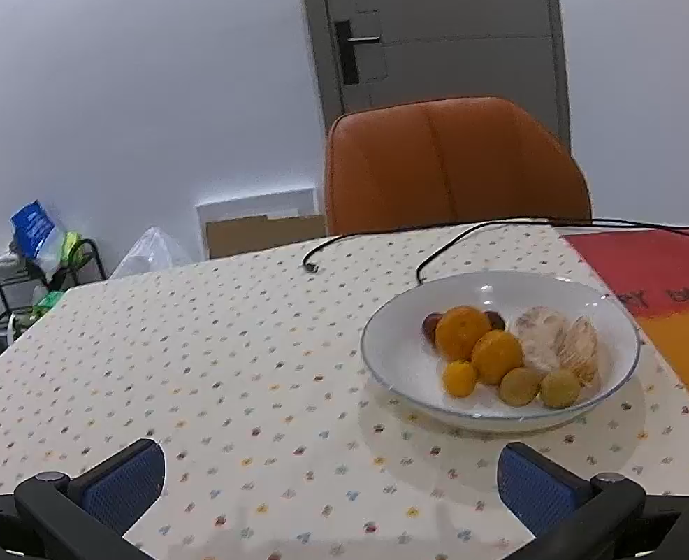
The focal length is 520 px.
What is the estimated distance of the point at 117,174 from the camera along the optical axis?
186.3 centimetres

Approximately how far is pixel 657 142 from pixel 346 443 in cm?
123.8

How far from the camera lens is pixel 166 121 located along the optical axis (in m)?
1.785

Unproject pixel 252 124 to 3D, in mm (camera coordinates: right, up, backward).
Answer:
(-322, 555, -1787)

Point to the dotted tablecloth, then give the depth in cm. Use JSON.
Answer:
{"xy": [242, 389], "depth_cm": 41.7}

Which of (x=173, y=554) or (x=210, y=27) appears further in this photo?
(x=210, y=27)

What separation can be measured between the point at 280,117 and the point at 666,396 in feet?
5.461

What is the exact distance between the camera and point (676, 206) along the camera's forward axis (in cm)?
110.8

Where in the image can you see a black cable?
[311, 266]

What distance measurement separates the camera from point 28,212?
1.779 metres

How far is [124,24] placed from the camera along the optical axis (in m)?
1.640

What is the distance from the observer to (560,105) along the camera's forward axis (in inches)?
67.33

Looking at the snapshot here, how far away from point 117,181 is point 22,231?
1.390 ft

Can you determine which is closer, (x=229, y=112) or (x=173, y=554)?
(x=173, y=554)

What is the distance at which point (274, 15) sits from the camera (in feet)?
5.366

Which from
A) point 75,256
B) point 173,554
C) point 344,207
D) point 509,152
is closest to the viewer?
point 173,554

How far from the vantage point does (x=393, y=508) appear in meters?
0.279

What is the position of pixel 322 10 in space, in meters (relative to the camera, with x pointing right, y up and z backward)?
(-0.069, 0.923, -1.621)

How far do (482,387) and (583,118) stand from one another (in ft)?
5.139
